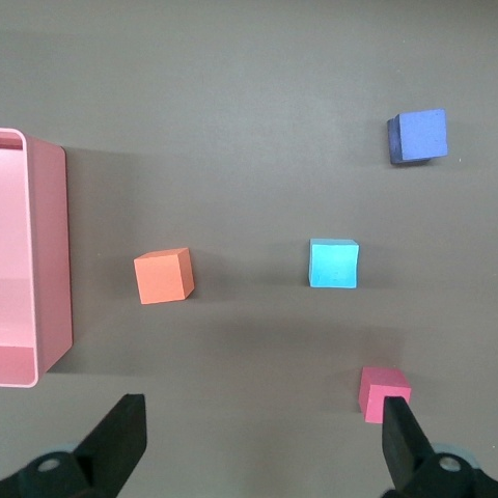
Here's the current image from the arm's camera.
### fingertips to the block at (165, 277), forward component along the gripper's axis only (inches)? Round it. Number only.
14

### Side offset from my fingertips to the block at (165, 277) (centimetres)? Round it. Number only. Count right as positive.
-16

